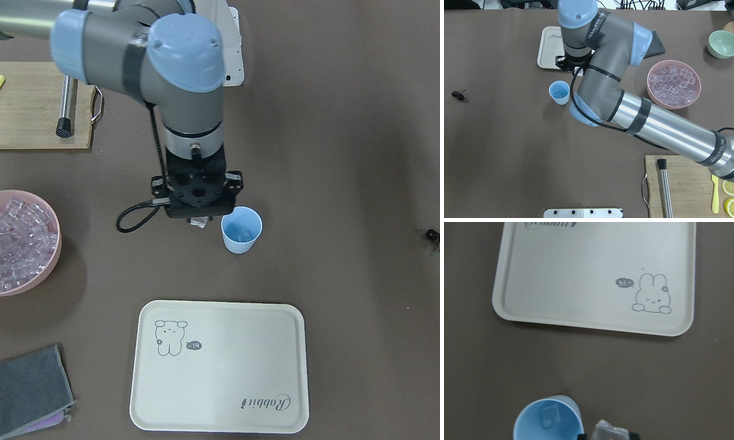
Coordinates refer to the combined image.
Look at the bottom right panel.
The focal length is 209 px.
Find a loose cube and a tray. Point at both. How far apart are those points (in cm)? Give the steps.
Loose cube: pixel (551, 416), depth ≈ 30.3 cm
Tray: pixel (593, 276), depth ≈ 33.7 cm
Difference in the image plane ≈ 22.0 cm
Depth difference = 33.7 - 30.3 = 3.4 cm
Straight-line distance = √(difference in the image plane² + depth difference²) = √(22.0² + 3.4²) = 22.3 cm
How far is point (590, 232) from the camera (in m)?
0.35
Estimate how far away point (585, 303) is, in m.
0.33
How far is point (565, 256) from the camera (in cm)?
34.3
